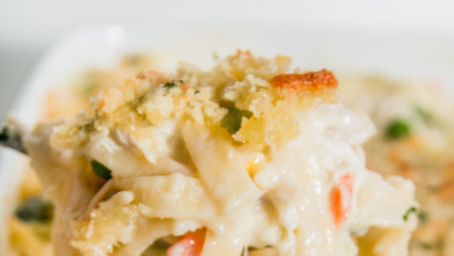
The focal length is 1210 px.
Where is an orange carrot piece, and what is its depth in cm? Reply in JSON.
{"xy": [342, 198], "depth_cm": 33.3}
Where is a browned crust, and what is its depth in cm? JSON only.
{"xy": [304, 81], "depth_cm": 31.7}
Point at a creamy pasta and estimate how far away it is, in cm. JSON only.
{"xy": [230, 208], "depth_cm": 31.4}
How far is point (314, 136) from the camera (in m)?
0.32
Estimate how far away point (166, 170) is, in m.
0.32
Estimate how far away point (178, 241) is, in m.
0.33
